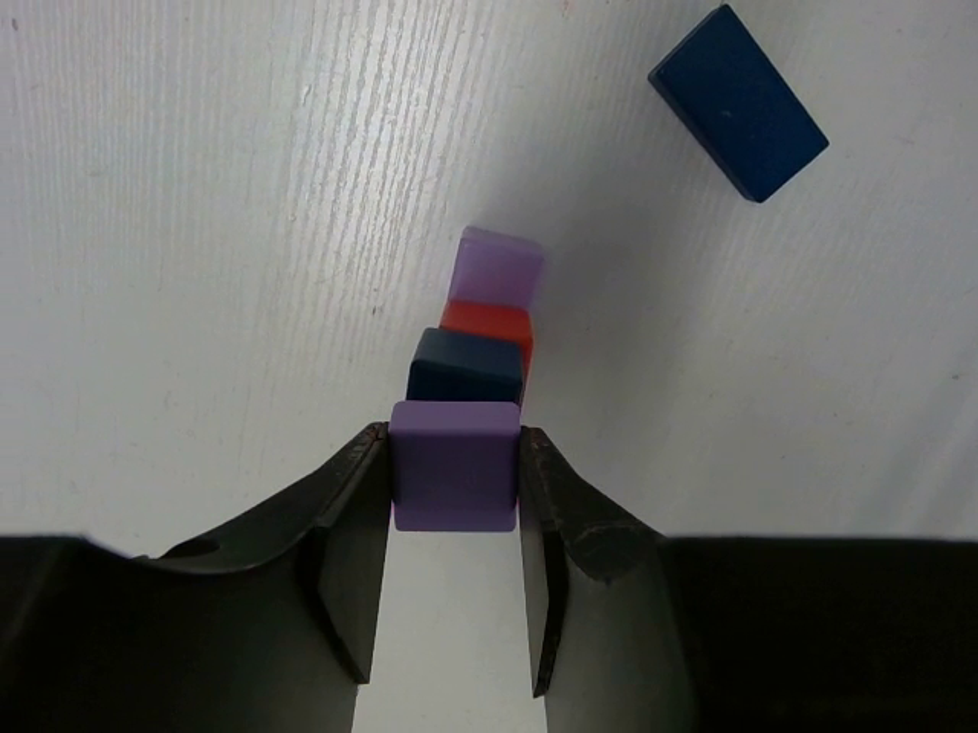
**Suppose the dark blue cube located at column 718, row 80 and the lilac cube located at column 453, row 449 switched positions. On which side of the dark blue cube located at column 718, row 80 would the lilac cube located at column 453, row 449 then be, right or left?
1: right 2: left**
1

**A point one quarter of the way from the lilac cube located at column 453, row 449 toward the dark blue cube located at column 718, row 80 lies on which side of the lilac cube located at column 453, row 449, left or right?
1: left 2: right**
2

